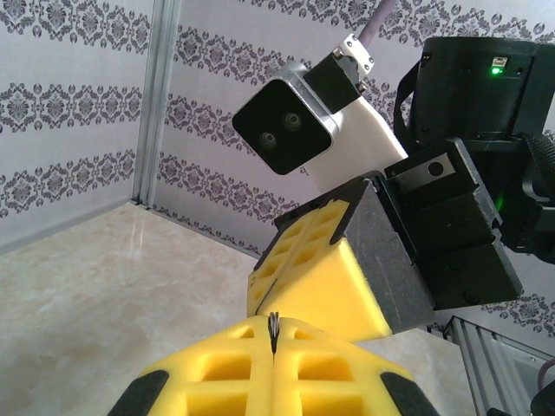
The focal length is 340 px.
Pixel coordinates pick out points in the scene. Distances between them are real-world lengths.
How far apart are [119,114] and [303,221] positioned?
63.8cm

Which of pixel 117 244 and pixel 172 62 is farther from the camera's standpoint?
pixel 172 62

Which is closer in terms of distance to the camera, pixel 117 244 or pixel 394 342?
pixel 394 342

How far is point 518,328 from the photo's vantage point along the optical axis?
0.637 meters

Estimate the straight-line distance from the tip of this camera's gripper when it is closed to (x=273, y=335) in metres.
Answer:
0.015

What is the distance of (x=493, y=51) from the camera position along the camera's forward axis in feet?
0.562

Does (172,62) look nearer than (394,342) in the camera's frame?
No

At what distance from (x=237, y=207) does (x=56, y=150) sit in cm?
35.7

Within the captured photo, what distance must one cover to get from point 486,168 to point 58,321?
1.585 feet

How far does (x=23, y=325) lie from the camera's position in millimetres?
404

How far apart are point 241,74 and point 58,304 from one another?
50.0 centimetres

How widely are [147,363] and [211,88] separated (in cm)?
52.2

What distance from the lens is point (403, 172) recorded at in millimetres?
154

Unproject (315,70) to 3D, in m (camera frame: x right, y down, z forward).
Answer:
(0.020, -0.063, 0.153)

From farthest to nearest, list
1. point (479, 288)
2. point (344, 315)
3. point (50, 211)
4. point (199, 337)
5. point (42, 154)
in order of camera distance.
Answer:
point (50, 211), point (42, 154), point (199, 337), point (479, 288), point (344, 315)

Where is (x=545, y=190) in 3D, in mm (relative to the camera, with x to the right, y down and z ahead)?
(161, -12, 198)

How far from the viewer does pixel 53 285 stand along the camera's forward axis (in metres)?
0.473

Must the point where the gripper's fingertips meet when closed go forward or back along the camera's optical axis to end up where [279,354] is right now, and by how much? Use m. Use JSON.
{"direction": "back", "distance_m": 0.023}

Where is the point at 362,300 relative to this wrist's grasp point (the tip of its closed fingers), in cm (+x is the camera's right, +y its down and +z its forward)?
(2.8, -0.6, 1.3)

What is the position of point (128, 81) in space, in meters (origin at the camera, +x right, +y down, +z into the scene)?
(-0.280, -0.253, 0.665)

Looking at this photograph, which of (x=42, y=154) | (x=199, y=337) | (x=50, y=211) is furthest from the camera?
(x=50, y=211)

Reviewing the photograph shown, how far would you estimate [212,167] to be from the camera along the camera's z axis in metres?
0.751

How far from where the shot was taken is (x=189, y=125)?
73.8 cm

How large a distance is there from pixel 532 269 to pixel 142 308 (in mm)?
656

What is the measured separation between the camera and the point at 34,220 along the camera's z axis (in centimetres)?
57.8

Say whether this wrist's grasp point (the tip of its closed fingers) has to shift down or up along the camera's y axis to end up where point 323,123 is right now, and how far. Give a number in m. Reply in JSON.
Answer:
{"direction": "up", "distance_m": 0.074}

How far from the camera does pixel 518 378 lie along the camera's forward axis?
0.552 metres
